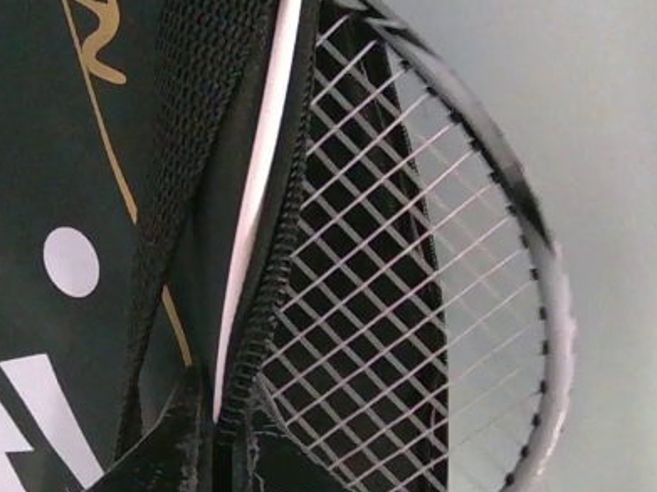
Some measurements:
Operator: Let me know the depth of the surface at (617, 155).
A. 28.4 in
B. 14.4 in
Robot: B. 14.4 in
Operator: Taking the surface at (113, 486) as the reference, how far behind it is the surface at (641, 358) in depth?
A. 7.6 in
B. 11.4 in
Robot: B. 11.4 in
Operator: Where along the depth axis is the surface at (614, 9), counting from the camera?
A. 14.3 in
B. 4.1 in
C. 7.6 in
D. 27.0 in
Robot: A. 14.3 in
